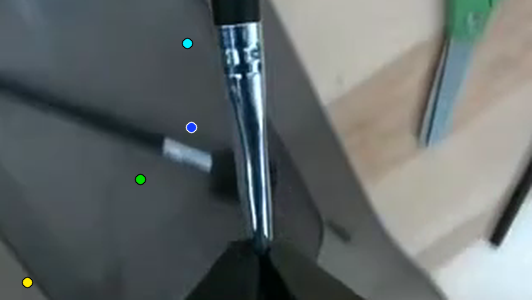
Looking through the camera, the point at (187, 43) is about 21.8 centimetres away.
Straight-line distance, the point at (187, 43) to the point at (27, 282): 12.0 centimetres.
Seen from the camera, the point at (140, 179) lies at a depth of 22.4 centimetres.
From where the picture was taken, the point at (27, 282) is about 21.9 centimetres away.
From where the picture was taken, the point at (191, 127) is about 22.6 centimetres away.
